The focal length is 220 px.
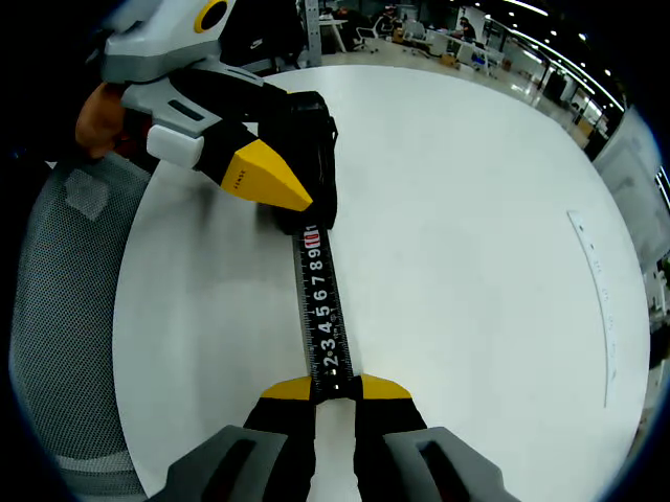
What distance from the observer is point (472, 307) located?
0.136 meters

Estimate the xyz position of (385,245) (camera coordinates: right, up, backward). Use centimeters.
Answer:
(3.5, 1.6, -15.5)

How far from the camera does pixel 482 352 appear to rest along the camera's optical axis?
0.124m

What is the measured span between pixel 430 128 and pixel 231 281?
0.275 meters

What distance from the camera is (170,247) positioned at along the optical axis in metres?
0.162

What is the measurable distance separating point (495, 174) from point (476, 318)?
0.573 feet

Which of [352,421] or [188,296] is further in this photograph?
[188,296]

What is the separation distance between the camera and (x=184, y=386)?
117mm

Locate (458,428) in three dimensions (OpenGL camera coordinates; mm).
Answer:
(82, -110, -105)

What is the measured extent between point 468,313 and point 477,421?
8.3cm

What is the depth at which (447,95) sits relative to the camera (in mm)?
273

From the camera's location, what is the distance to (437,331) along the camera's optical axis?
0.132 m

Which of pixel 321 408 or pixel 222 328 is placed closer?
pixel 321 408

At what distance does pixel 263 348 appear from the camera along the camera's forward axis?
13.0cm

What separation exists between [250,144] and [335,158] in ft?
0.361

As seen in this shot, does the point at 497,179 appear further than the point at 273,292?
Yes

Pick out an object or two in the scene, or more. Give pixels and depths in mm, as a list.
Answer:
- case (306, 157): 115 mm

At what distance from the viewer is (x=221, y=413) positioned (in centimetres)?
11.1
